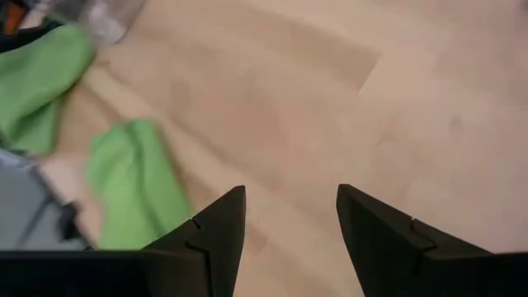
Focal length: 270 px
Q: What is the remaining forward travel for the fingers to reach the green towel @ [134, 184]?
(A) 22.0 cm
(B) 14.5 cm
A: (A)
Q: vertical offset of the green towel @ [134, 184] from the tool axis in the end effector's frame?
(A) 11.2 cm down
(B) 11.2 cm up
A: (A)
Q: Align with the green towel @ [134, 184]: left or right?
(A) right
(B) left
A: (B)
